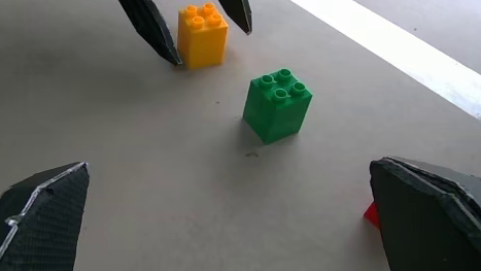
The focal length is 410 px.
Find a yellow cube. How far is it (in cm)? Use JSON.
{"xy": [203, 26], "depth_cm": 29.9}
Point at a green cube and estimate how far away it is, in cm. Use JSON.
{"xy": [278, 98], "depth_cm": 25.4}
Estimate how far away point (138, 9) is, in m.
0.296
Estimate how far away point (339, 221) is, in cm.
24.4
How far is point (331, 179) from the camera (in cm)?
26.2
